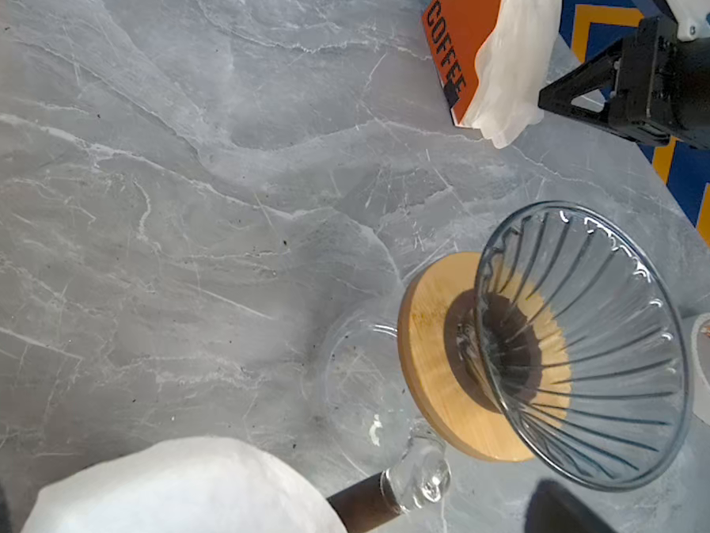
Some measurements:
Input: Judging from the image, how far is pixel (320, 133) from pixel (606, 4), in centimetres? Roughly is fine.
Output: Around 44cm
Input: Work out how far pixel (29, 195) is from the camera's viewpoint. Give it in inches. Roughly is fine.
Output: Around 12in
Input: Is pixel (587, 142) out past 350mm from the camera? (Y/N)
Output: Y
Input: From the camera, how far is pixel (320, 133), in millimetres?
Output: Around 442mm
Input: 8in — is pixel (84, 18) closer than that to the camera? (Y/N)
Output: N
